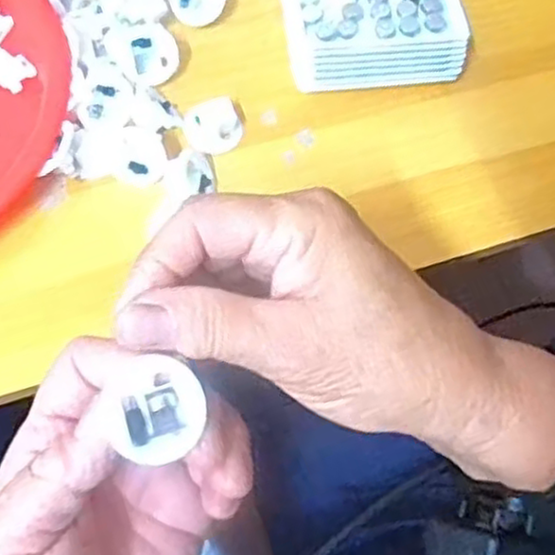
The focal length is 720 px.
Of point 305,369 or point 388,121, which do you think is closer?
point 305,369

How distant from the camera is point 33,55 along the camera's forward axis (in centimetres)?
40.3

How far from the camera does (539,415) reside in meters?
0.249

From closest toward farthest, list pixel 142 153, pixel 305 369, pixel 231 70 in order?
1. pixel 305 369
2. pixel 142 153
3. pixel 231 70

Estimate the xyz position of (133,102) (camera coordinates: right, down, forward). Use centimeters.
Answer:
(-7.9, -9.6, 39.0)

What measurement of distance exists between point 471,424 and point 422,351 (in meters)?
0.032

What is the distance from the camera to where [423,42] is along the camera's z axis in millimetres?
396

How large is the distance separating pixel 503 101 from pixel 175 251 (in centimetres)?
28.2

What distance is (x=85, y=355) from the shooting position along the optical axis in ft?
0.802

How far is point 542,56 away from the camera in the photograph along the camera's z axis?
45.0 centimetres

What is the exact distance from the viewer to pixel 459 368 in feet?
0.777

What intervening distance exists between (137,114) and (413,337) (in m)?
0.227

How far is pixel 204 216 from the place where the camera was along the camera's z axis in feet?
0.769

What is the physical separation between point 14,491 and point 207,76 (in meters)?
0.277

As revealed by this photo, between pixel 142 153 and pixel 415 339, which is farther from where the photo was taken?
pixel 142 153

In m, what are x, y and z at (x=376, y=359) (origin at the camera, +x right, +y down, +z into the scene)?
(0.031, 0.026, 0.229)

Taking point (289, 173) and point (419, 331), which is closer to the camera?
point (419, 331)

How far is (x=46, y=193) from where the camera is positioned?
0.386 m

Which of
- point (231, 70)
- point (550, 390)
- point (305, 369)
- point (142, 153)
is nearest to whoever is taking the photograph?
point (305, 369)

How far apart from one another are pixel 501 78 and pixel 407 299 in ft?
0.870

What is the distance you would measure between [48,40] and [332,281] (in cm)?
26.8

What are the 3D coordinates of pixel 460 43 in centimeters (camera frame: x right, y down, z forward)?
(10.2, -13.0, 39.8)

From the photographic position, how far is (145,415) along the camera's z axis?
0.228 metres
